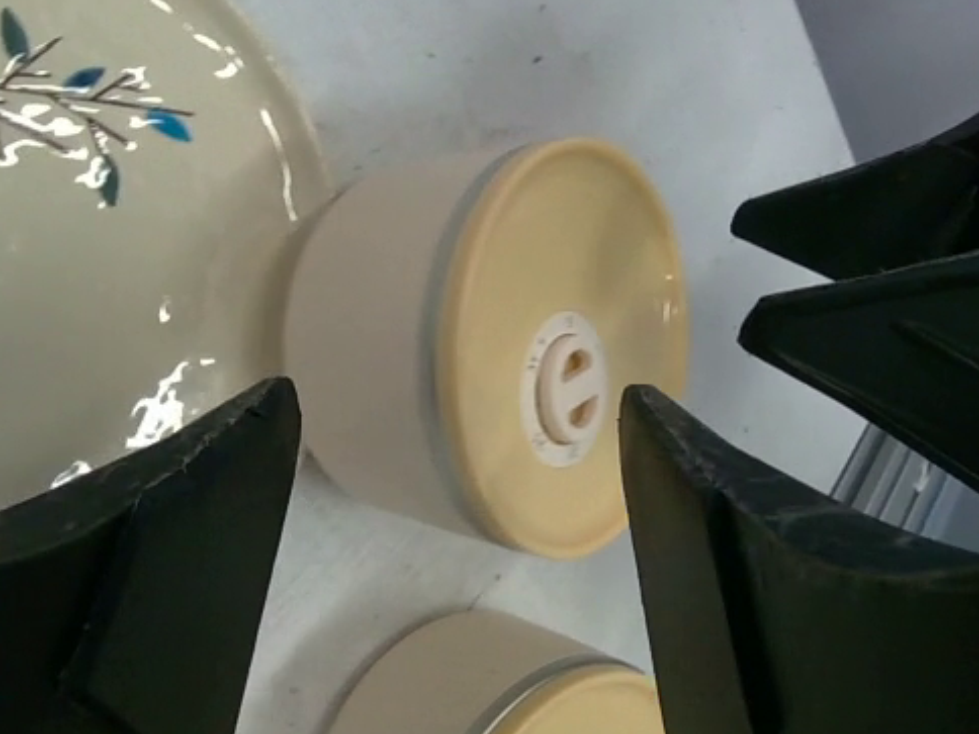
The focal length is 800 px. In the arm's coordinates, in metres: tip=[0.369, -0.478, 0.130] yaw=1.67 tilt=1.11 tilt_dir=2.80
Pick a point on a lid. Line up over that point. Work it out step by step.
Lid: pixel (565, 312)
Going straight down, the gripper lands at: (233, 384)
Error right in the image ≈ 0.064 m
Error up in the image ≈ 0.020 m
Image right, in the arm's axes = (cos(yaw), sin(yaw)) = (cos(1.67), sin(1.67)) = (-0.099, 0.995)
Image up, in the arm's axes = (-sin(yaw), cos(yaw)) = (-0.995, -0.099)
Move = error right × image right + error up × image up = 0.064 × (-0.099, 0.995) + 0.020 × (-0.995, -0.099) = (-0.026, 0.062) m
New position = tip + move = (0.369, -0.478) + (-0.026, 0.062) = (0.343, -0.416) m
Length of the move = √((-0.026)² + 0.062²) = 0.067 m
Lined up already (within 0.02 m)? 0.067 ≥ 0.02, so no
